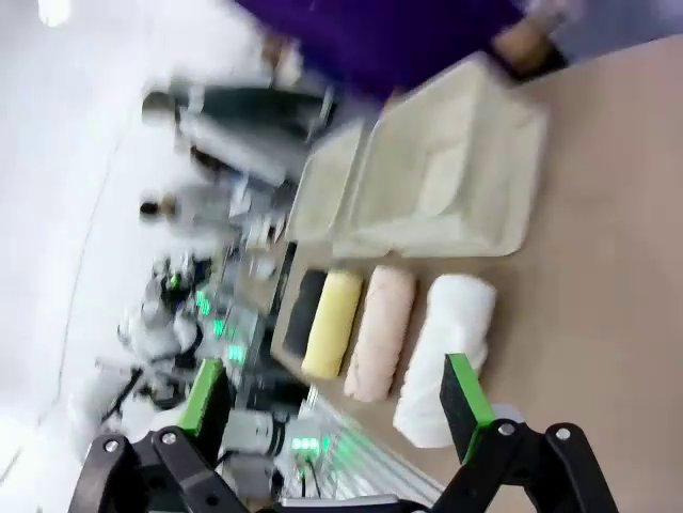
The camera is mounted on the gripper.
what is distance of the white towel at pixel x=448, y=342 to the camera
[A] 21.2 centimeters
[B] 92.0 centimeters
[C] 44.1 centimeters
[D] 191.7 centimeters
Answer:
C
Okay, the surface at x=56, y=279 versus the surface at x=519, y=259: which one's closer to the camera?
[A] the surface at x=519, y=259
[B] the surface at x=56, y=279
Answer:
A
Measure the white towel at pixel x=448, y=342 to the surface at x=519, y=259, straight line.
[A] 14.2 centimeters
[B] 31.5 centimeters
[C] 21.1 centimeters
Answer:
A
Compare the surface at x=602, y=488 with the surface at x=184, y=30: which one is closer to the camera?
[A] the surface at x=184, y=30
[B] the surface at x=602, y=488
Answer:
B
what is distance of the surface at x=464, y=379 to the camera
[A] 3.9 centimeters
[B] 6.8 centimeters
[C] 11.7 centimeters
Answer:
C
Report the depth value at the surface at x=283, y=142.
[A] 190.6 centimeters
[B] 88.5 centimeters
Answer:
A
